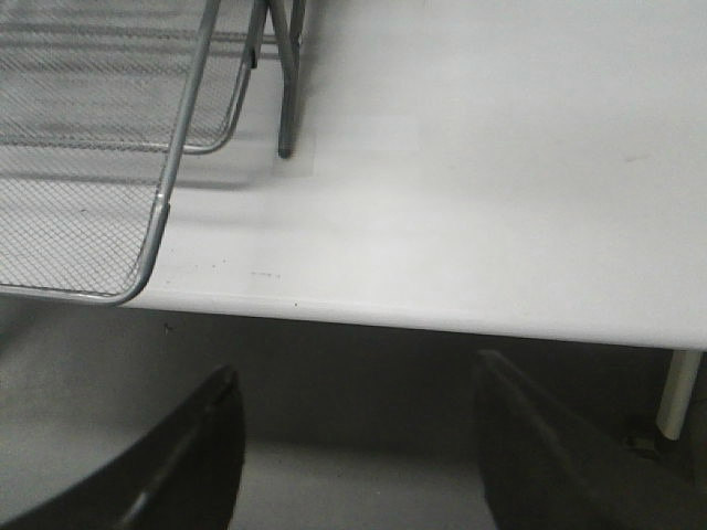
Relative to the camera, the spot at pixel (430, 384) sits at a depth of 1050 mm.
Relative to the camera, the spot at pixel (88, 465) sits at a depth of 1053 mm.
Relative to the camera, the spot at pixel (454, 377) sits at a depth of 1054 mm.
